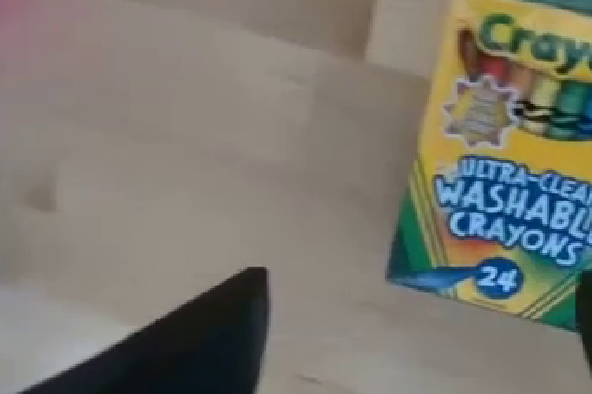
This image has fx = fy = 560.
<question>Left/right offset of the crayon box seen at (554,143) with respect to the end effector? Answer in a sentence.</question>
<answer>Taken left-right from the claw, the crayon box seen at (554,143) is located 3.9 centimetres to the right.</answer>
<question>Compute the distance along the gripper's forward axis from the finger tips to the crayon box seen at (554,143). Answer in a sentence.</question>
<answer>Depth-wise, along the approach, the crayon box seen at (554,143) lies in front of the fingers by 5.9 centimetres.</answer>
